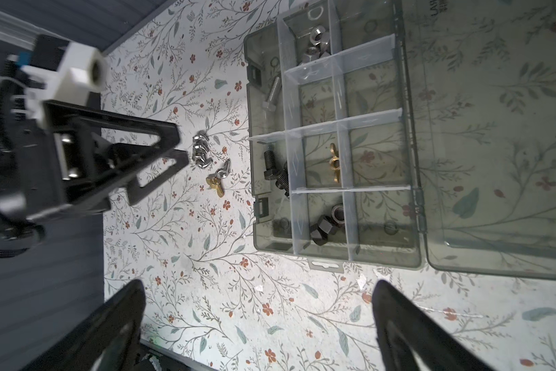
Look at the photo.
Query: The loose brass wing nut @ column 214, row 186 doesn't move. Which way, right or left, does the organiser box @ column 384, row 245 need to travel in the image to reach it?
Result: Left
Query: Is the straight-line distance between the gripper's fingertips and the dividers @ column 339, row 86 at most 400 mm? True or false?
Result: True
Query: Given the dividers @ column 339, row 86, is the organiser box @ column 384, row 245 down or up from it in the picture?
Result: Down
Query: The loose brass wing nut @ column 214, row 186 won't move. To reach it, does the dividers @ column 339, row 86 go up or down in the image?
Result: Down
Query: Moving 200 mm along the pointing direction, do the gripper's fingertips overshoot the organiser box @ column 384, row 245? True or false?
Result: True
